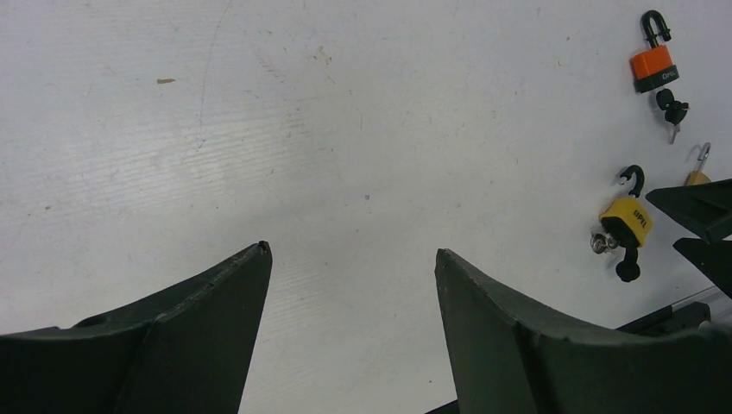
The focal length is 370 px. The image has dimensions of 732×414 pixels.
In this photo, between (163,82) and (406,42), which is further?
(406,42)

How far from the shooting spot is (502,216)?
1.255 feet

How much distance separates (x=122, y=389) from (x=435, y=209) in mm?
318

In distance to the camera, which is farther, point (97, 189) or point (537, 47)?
point (537, 47)

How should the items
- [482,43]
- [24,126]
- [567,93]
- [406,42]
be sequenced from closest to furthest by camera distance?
[24,126] < [406,42] < [482,43] < [567,93]

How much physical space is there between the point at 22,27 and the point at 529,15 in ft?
1.413

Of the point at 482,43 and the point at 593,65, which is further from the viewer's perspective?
the point at 593,65

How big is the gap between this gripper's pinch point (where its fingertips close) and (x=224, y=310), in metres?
0.058

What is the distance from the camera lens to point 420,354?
36.3cm

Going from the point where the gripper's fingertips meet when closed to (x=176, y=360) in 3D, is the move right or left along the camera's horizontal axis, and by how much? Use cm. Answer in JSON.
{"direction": "left", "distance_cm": 3.5}

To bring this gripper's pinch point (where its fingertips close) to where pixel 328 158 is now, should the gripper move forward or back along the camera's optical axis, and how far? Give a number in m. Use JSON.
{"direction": "forward", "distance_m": 0.176}

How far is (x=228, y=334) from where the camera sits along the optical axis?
0.353 feet

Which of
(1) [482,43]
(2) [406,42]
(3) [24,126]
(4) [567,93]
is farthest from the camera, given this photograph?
(4) [567,93]

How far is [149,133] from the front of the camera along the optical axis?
283 mm

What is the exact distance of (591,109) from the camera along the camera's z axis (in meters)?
0.410

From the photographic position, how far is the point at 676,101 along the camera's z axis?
421 millimetres

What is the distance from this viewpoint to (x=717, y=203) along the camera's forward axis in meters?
0.307

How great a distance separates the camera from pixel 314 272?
32.7 centimetres

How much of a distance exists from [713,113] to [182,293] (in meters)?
0.632

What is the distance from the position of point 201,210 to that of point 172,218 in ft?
0.074

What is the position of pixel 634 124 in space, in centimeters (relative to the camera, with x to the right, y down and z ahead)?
(31.6, -10.1, 43.0)

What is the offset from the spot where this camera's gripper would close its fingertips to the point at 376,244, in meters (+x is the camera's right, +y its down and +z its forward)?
(0.017, 0.013, 0.194)

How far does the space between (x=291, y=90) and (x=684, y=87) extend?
0.476 meters

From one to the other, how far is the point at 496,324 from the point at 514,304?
12mm

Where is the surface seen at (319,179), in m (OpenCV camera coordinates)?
(-0.038, -0.027, 0.324)

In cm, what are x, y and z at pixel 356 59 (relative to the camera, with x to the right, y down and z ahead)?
(-0.7, -13.3, 32.8)

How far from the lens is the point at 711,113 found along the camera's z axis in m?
0.467
